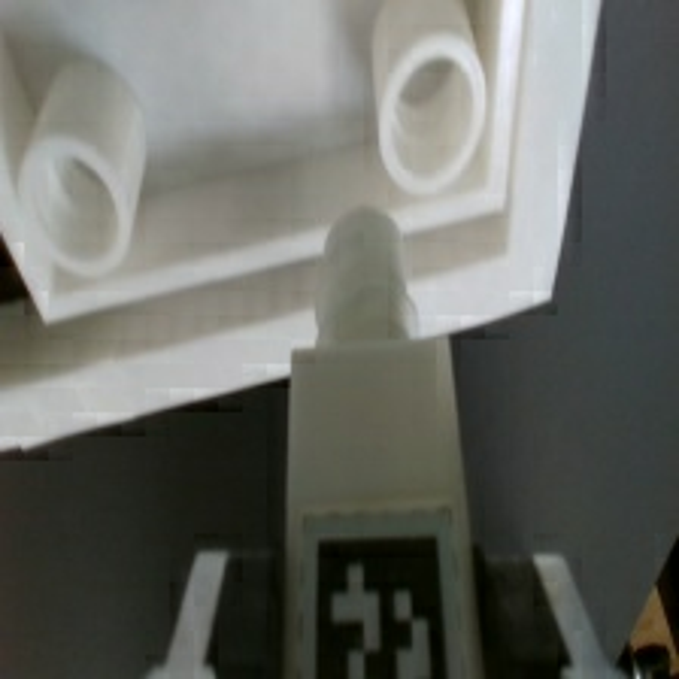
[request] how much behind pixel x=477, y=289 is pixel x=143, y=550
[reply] around 111mm
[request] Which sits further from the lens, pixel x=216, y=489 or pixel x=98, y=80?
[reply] pixel x=216, y=489
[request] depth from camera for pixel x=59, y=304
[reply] around 171mm
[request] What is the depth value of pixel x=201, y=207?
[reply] around 178mm
